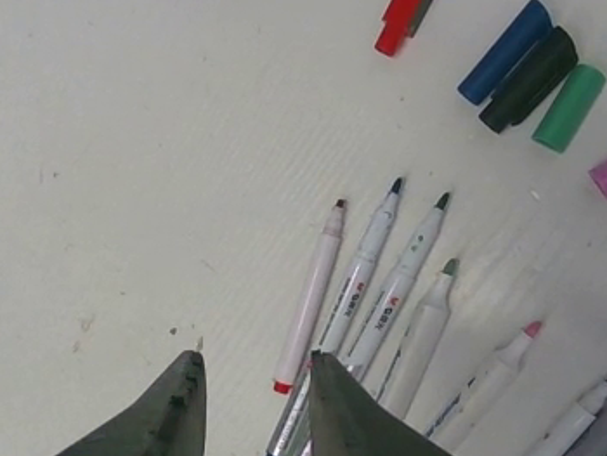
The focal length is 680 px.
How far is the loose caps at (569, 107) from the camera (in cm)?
22.9
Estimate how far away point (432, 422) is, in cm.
26.8
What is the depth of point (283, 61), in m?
0.30
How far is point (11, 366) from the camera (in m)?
0.37
